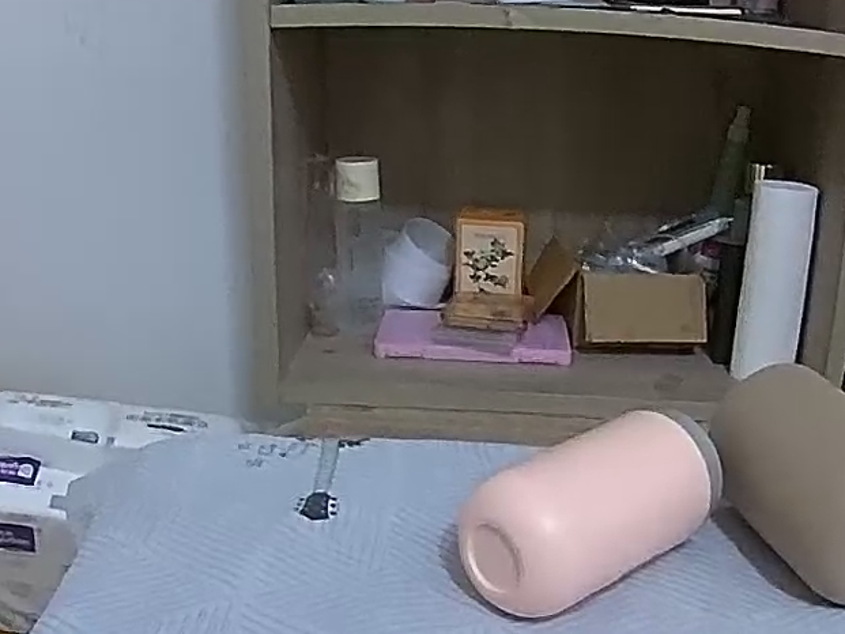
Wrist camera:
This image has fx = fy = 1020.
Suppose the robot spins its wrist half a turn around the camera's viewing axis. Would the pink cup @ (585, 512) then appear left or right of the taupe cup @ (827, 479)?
right

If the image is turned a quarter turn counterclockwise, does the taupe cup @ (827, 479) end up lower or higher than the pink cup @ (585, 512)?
higher

